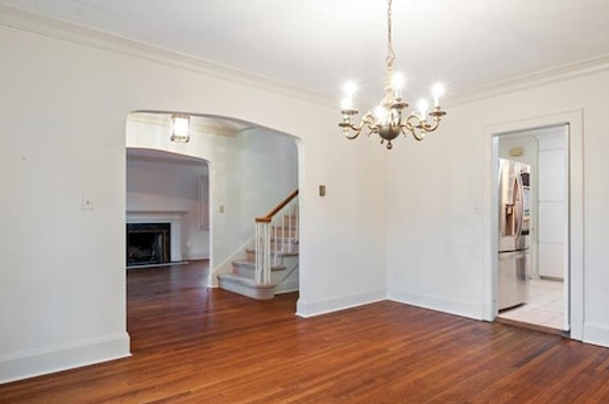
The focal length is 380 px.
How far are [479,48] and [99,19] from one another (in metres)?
3.12

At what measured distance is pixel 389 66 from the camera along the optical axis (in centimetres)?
259

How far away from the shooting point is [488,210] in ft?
13.9

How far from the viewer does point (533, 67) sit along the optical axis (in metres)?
3.65

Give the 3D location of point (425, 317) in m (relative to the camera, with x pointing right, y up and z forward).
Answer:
(1.47, -1.40, 4.40)

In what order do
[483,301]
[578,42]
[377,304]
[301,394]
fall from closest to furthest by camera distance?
[301,394] < [578,42] < [483,301] < [377,304]

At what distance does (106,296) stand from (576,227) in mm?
4444

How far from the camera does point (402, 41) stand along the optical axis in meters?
3.22

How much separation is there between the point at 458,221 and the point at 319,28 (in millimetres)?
2830

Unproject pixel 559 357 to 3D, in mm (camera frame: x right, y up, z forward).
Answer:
(2241, -1360, 3058)

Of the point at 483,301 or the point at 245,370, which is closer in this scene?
the point at 245,370

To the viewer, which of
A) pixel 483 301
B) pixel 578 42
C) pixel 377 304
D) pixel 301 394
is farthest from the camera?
pixel 377 304

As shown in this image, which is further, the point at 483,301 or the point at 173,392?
the point at 483,301

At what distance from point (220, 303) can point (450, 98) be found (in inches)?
163

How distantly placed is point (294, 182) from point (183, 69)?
13.5ft

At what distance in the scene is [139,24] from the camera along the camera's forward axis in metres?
3.17

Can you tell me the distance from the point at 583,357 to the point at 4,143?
16.3ft

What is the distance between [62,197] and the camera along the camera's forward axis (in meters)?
3.22

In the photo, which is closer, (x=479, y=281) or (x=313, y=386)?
(x=313, y=386)

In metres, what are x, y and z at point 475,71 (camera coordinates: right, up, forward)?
(1.79, 1.35, 3.83)

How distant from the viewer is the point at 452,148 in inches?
183

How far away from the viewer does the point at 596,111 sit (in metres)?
3.44

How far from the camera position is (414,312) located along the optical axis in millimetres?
4644
